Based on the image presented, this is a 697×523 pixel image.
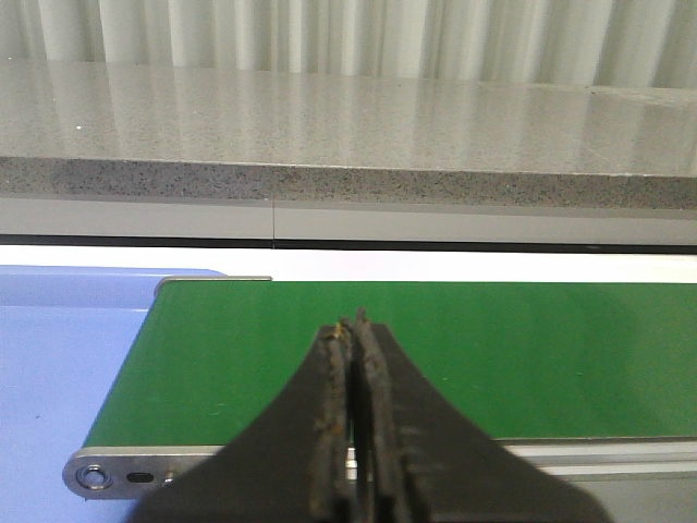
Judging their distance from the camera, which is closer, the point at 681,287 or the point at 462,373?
the point at 462,373

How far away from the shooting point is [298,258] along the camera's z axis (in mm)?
556

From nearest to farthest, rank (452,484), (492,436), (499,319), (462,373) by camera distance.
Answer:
(452,484)
(492,436)
(462,373)
(499,319)

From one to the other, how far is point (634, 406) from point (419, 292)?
0.477 feet

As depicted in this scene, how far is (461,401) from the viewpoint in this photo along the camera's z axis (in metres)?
0.28

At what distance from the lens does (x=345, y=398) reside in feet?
0.32

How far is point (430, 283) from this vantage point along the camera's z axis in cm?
38.6

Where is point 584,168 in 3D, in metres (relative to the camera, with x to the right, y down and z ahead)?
(0.249, -0.073, 0.569)

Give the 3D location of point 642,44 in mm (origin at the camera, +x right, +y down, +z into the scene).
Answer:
(593, -392, 1092)

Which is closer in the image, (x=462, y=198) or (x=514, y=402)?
(x=514, y=402)

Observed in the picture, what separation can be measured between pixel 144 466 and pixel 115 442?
1.7cm

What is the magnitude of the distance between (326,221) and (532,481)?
51.7cm

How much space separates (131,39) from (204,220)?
0.65 metres

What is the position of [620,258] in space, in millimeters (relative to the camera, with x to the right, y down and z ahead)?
(289, 23, 575)

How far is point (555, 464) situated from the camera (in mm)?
261

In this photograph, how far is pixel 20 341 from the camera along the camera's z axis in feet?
1.33

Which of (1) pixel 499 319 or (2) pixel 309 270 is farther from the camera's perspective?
(2) pixel 309 270

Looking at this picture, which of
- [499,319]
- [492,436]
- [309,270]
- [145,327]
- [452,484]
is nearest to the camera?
[452,484]

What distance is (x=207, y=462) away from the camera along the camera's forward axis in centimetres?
6.7

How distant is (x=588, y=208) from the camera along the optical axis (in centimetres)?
57.3

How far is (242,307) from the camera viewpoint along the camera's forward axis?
1.141 feet

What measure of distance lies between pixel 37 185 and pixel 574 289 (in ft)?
1.64

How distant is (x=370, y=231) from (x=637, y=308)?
283 millimetres
